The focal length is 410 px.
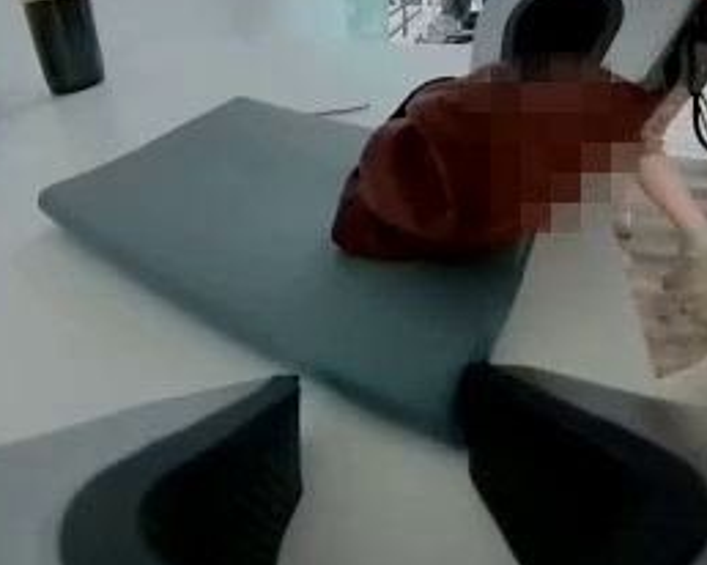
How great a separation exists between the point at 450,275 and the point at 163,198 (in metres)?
0.139

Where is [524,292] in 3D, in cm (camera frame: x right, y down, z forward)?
(6.5, 0.5, 15.3)

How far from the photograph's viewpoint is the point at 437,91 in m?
0.122

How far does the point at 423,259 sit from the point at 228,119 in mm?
174

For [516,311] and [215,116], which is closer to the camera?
[516,311]

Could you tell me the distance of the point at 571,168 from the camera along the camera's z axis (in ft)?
0.373

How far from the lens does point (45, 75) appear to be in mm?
367

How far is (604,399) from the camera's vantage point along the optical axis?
3.68 inches

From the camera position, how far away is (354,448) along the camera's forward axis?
11.5 centimetres

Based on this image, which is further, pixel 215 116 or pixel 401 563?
pixel 215 116

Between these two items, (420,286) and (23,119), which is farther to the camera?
(23,119)

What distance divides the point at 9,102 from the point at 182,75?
0.740 feet

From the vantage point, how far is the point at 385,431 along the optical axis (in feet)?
0.410

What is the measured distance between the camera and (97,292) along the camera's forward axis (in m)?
0.161

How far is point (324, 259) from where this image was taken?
15.9 centimetres

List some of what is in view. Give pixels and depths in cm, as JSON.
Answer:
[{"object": "cloth", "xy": [450, 168], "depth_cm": 12.2}, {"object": "notebook", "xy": [250, 237], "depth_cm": 16.9}]

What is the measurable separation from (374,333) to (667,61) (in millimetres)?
150

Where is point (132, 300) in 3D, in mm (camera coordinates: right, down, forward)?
(-88, 10, 158)
